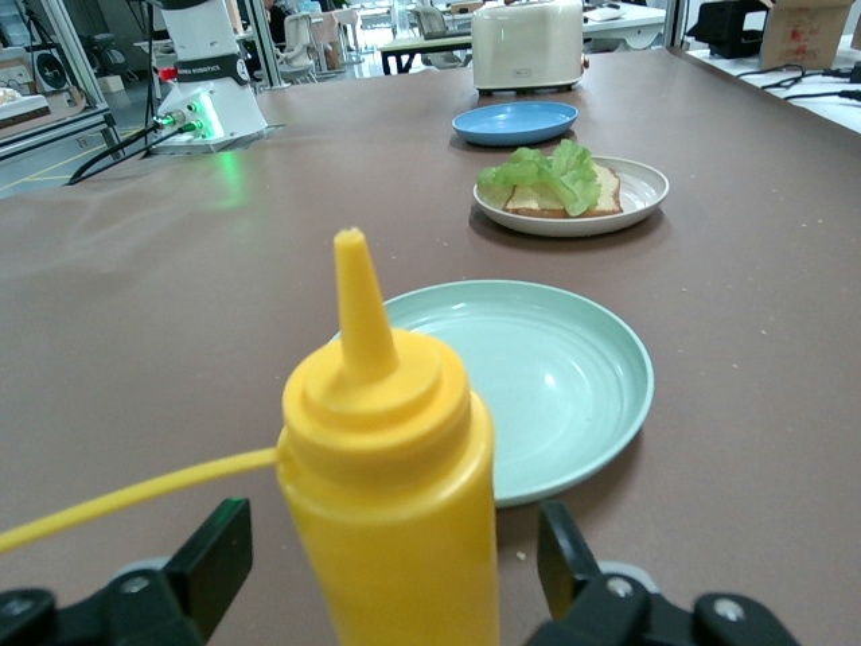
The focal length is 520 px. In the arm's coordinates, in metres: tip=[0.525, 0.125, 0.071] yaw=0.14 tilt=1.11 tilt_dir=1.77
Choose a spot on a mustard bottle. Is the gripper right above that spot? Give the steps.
Mustard bottle: at (386, 438)
Going straight down, the gripper lands at: (429, 635)
Error right in the picture ~ 0.011 m (as if seen from straight overhead; perspective puts the point's pixel left of the landing spot)
Error up in the picture ~ -0.040 m (as if seen from straight overhead; perspective puts the point's pixel above the landing spot)
Picture right, in the arm's axes = (cos(yaw), sin(yaw)) = (cos(0.14), sin(0.14)) = (0.990, 0.140)
Picture up, in the arm's axes = (-sin(yaw), cos(yaw)) = (-0.140, 0.990)
Move = error right * picture right + error up * picture up = 0.011 * (0.990, 0.140) + (-0.040) * (-0.140, 0.990) = (0.016, -0.038) m
Goal = tip + move = (0.525, 0.125) + (0.016, -0.038) = (0.541, 0.087) m
Distance to move = sqrt(0.016**2 + (-0.038)**2) = 0.041 m
Lined up (within 0.02 m)? 0.041 >= 0.02, so no
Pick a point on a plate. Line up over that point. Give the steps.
Plate: at (560, 370)
Going straight down, the gripper lands at: (429, 635)
Error right in the picture ~ 0.084 m
Error up in the picture ~ 0.150 m
Picture right, in the arm's axes = (cos(yaw), sin(yaw)) = (cos(0.14), sin(0.14)) = (0.990, 0.140)
Picture up, in the arm's axes = (-sin(yaw), cos(yaw)) = (-0.140, 0.990)
Move = error right * picture right + error up * picture up = 0.084 * (0.990, 0.140) + 0.150 * (-0.140, 0.990) = (0.062, 0.160) m
Goal = tip + move = (0.525, 0.125) + (0.062, 0.160) = (0.587, 0.285) m
Distance to move = sqrt(0.062**2 + 0.160**2) = 0.172 m
Lined up already (within 0.02 m)? 0.172 >= 0.02, so no
